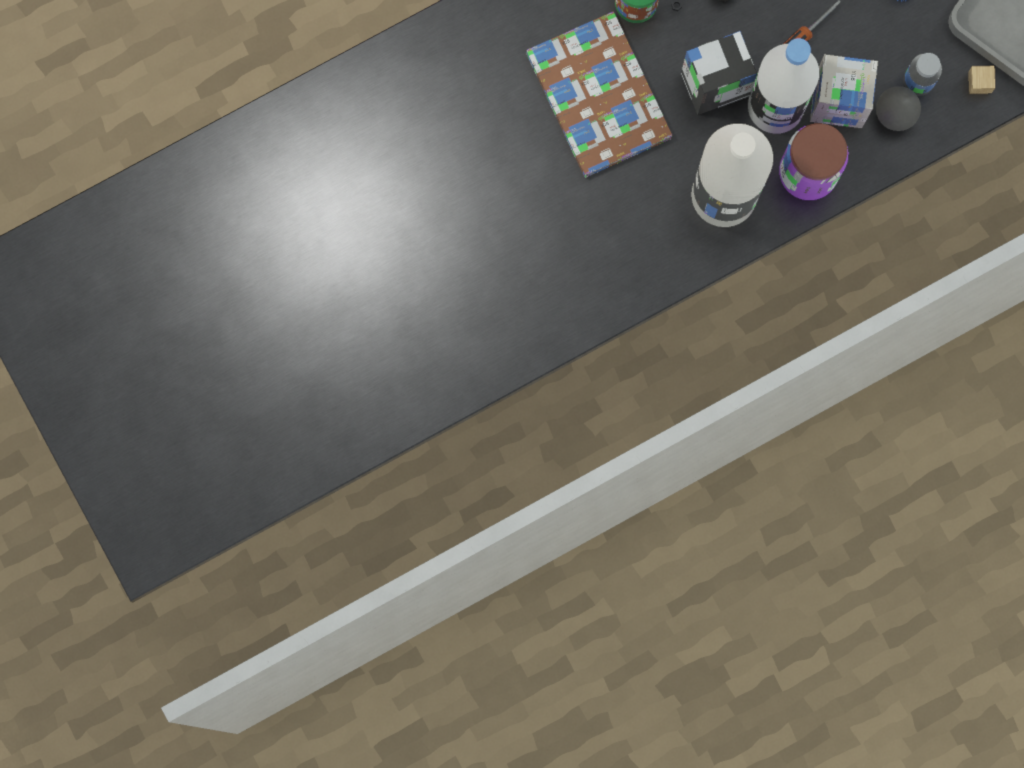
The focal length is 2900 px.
Does the gap between the lens and the block at (981, 79) exceed 600 cm? (Y/N) -> N
Give the depth of the box at (844, 91) relative to the camera. Use centimetres. No need to be exact. Just the number. -> 379
Find the distance between pixel (762, 110) and the camera. Use centimetres. No need to be exact. Just the number. -> 381
the depth at pixel (895, 107)? Use centimetres. No need to be exact. Just the number. -> 385
